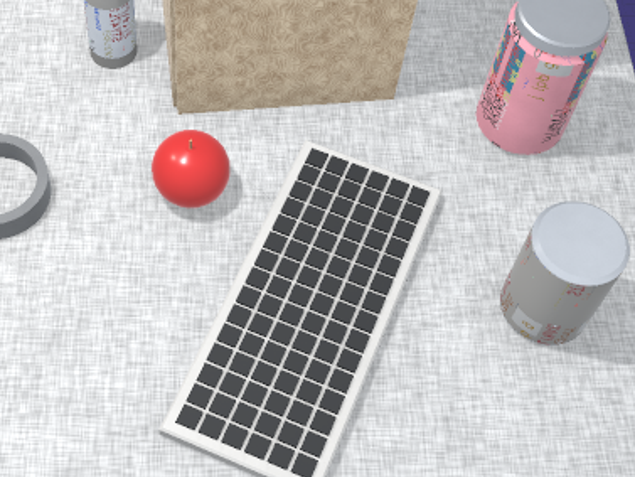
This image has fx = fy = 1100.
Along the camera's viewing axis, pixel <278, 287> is 35.6 inches out.
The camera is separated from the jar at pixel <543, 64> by 35.8 inches.
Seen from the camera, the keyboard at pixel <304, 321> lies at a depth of 35.1 inches.
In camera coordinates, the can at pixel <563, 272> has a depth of 32.6 inches.
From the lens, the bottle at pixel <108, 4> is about 37.5 inches away.
